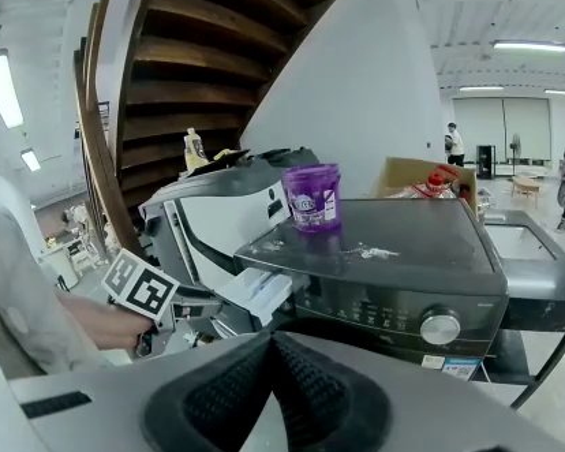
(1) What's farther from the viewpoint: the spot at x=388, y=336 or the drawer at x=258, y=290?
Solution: The drawer at x=258, y=290 is the more distant one.
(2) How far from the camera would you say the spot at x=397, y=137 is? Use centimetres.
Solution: It's 147.8cm away.
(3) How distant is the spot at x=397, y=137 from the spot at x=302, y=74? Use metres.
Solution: They're about 0.982m apart.
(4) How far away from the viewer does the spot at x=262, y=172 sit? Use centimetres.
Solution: Estimated at 91.8cm.
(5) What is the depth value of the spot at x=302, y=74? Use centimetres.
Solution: Roughly 160.4cm.
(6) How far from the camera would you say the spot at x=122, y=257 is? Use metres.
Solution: 0.241m from the camera.
